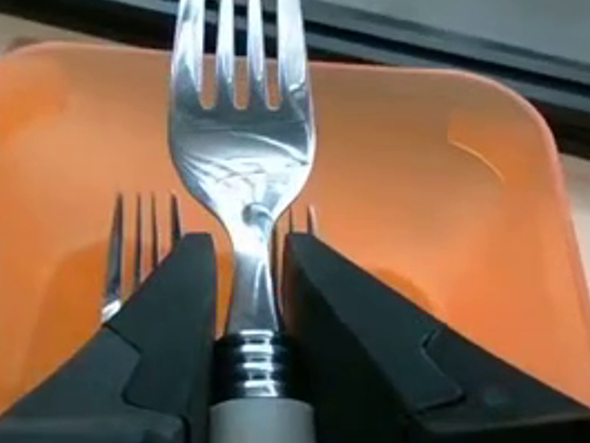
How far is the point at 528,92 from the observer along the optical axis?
0.771 feet

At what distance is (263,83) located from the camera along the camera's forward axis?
0.120 metres

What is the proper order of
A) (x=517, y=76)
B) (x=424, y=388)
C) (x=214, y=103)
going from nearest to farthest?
(x=424, y=388), (x=214, y=103), (x=517, y=76)

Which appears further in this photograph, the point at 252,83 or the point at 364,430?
the point at 252,83

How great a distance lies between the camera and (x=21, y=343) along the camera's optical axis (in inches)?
7.20

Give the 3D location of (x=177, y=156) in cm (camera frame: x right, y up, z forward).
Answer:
(-1.9, 1.0, 11.2)

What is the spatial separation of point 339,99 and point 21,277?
0.303 feet

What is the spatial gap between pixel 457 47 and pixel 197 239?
17.1cm

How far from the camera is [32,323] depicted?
0.191m

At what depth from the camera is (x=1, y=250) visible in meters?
0.169

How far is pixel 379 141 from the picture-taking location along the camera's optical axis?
0.182m

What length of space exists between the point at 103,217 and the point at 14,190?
0.030 m

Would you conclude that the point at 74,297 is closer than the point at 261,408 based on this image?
No

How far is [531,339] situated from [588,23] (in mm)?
1667

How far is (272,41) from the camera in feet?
0.419

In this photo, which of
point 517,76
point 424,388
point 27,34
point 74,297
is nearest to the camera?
point 424,388

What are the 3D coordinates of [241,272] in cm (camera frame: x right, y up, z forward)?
(-0.8, -0.7, 10.0)

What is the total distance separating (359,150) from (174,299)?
11.1 cm

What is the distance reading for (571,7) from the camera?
5.501 feet

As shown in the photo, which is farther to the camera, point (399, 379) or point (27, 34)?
point (27, 34)

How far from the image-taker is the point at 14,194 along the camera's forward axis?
0.173 meters

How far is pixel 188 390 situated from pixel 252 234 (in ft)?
0.143

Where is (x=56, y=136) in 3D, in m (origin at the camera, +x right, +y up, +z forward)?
(-0.061, 0.021, 0.178)
